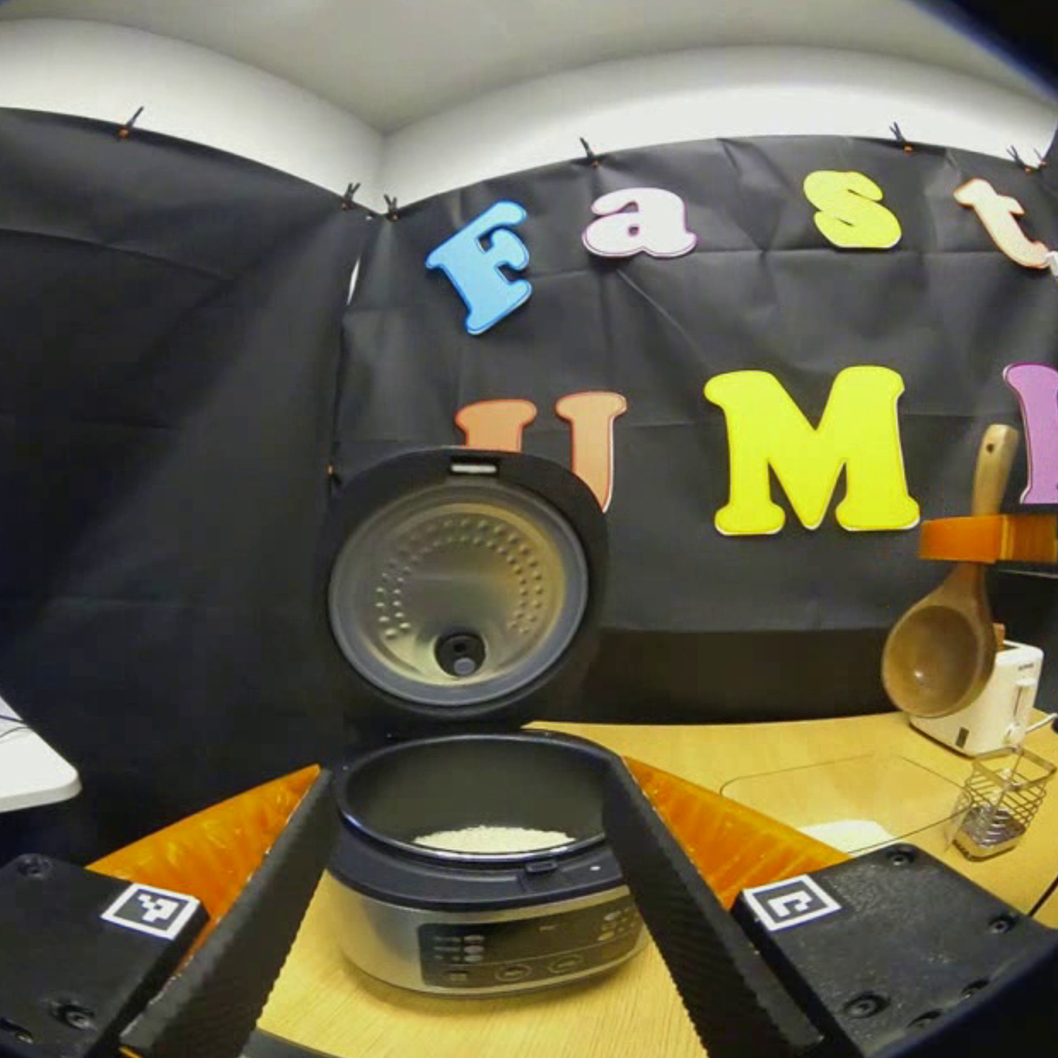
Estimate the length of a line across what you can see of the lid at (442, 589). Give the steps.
Physical span ≈ 19.5 cm
Edges: (320, 593), (602, 584)
Span in pixels = √((602 - 320)² + (593 - 584)²) = 282 px
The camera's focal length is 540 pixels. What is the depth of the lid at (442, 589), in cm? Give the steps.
Depth = focal length · physical span / span in pixels = 540 · 19.5 / 282 = 37.3 cm
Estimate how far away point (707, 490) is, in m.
0.763
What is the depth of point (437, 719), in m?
0.370
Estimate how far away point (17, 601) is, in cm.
65.5
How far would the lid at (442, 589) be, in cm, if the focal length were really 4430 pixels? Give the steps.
Depth = focal length · physical span / span in pixels = 4430 · 19.5 / 282 = 306.3 cm
